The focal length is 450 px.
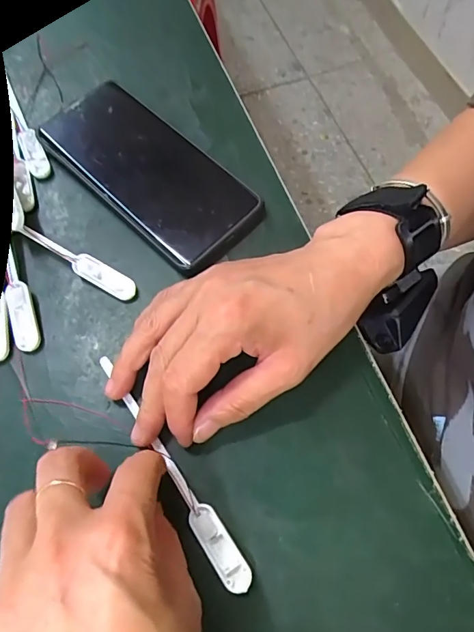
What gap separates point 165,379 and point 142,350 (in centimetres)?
3.3

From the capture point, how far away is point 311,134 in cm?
126.1

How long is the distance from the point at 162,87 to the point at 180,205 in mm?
117

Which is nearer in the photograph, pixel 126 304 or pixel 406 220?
pixel 406 220

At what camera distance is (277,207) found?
1.035ft

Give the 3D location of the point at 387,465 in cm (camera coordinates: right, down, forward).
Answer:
(8.3, 8.3, 25.0)

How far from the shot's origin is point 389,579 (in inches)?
8.99

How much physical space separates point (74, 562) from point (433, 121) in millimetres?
1439

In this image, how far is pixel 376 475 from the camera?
24.9 centimetres

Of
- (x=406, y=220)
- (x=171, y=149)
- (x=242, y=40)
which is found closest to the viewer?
(x=406, y=220)

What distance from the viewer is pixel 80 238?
30.8 cm

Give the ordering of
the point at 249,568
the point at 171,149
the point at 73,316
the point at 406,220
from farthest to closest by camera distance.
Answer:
the point at 171,149 > the point at 73,316 > the point at 406,220 > the point at 249,568

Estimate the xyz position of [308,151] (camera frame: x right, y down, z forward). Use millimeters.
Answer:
(196, -450, 1238)

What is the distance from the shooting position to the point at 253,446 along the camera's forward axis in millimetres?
254

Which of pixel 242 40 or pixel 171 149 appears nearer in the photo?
pixel 171 149

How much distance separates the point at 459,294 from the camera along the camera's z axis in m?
0.381

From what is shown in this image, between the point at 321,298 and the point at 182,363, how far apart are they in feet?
0.253

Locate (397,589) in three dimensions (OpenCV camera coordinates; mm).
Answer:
(80, 137, 226)

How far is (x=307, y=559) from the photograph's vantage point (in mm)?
231

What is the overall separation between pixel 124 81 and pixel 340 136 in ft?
3.331

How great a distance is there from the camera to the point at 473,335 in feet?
0.945

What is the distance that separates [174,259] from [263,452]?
0.133m
